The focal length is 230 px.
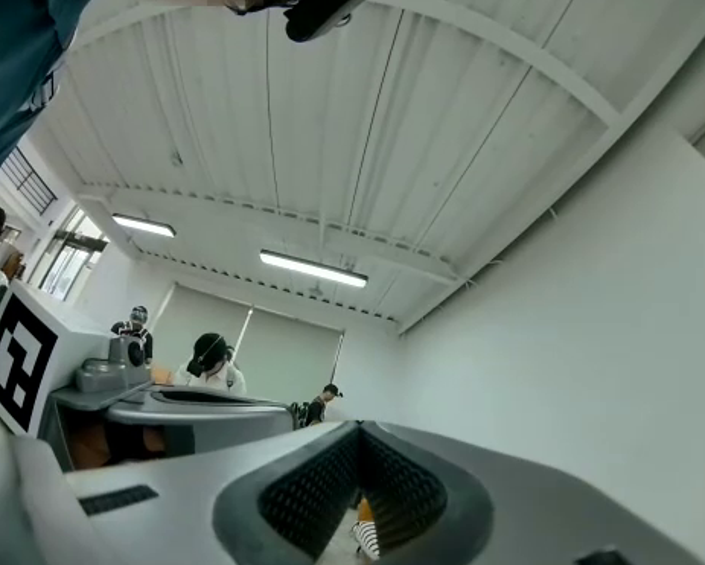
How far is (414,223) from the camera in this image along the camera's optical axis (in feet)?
6.45

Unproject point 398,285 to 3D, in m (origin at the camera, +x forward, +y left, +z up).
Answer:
(2.899, -0.583, -0.034)

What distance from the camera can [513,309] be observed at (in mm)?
1462

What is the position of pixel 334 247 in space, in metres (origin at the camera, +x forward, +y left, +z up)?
(2.210, 0.175, 0.337)

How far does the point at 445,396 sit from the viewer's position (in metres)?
1.99

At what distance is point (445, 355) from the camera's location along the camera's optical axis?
2.27 metres

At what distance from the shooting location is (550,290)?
116.6 centimetres

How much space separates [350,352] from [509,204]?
296.3 centimetres

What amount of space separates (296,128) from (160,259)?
409.2 cm

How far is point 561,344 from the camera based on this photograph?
966mm

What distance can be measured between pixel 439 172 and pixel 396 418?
10.400 ft

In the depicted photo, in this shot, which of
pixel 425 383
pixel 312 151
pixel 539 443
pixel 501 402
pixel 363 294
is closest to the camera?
pixel 539 443

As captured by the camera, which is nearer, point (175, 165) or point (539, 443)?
point (539, 443)

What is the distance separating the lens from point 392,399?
324.4cm

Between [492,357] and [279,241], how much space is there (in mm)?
2455

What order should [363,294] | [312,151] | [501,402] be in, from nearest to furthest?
[501,402] < [312,151] < [363,294]

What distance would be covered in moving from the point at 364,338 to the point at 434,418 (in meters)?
1.86

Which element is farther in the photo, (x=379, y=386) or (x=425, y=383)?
(x=379, y=386)

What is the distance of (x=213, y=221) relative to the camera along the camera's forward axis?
8.321ft

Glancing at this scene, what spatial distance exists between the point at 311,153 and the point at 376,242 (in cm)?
100.9

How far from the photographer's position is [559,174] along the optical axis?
1057mm

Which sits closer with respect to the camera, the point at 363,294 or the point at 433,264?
the point at 433,264

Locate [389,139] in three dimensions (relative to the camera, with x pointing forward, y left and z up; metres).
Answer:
(1.404, -0.229, 0.948)
